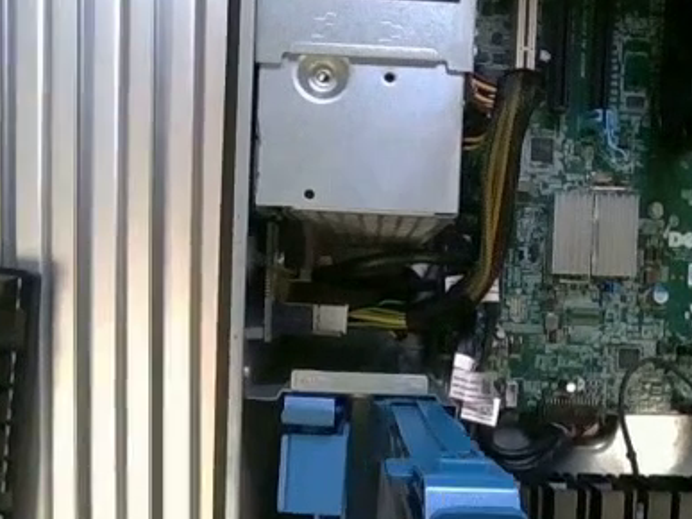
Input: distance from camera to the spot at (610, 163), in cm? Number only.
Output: 36.4
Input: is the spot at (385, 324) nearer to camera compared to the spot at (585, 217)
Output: yep
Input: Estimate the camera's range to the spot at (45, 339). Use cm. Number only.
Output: 39.2
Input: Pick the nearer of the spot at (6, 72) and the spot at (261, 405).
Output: spot at (261, 405)
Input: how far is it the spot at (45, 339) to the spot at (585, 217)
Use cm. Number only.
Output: 29.6
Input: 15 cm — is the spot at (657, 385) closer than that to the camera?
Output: nope
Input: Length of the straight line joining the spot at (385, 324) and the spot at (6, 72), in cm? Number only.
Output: 26.0
